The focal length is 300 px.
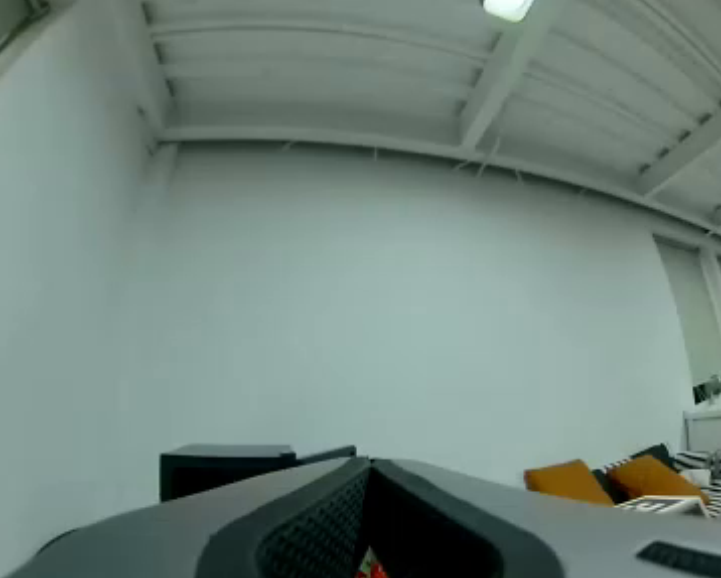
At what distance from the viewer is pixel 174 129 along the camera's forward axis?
5.101 feet

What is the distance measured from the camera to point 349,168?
5.990 feet

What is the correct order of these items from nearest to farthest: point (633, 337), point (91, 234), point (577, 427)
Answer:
point (91, 234) → point (577, 427) → point (633, 337)

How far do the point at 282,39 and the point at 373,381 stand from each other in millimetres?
1808

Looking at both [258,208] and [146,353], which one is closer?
[146,353]

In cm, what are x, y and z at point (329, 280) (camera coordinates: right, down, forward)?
(-16.1, -4.2, 156.1)

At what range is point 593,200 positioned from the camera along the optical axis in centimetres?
213.9

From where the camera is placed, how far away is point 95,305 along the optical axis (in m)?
1.161

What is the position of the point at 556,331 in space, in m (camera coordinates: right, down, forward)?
(1.212, 0.248, 1.666)

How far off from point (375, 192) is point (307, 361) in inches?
41.76

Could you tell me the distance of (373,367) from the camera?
144.4 centimetres

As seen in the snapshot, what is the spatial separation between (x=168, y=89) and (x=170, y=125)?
219mm

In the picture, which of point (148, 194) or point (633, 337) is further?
point (633, 337)

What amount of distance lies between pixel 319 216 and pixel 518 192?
1.420m

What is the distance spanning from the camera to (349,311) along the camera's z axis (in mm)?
1522

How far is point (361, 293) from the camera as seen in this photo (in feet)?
5.135

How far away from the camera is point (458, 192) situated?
189.3 centimetres

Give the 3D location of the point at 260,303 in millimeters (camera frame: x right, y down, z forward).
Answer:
(-496, 67, 1471)

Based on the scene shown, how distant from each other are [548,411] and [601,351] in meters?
0.626

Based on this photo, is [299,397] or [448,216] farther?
[448,216]

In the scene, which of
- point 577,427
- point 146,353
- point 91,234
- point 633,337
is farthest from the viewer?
point 633,337

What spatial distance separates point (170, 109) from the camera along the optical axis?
5.081 ft

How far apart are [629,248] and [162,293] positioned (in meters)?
3.337
